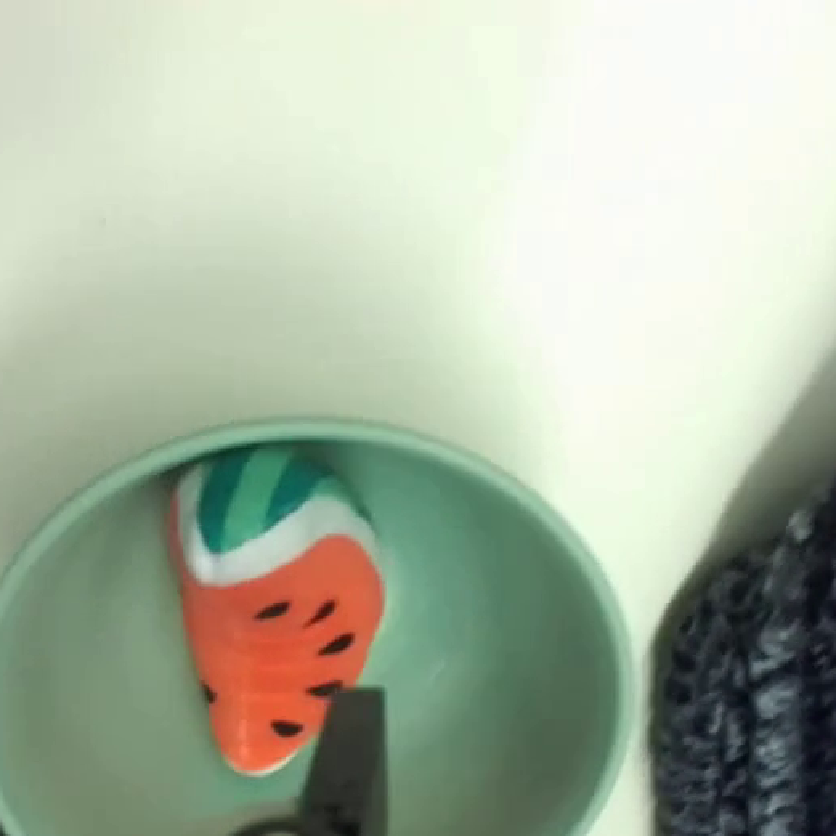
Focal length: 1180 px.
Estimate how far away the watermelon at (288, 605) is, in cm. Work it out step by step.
True size ≈ 5.7 cm
Endpoints: (184, 625), (386, 587)
Apparent size = √((386 - 184)² + (625 - 587)²) = 206 px
Depth = focal length × true size / apparent size = 1180 × 5.7 / 206 = 32.7 cm
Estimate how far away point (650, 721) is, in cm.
42.7
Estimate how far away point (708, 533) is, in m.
0.393
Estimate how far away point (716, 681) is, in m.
0.390
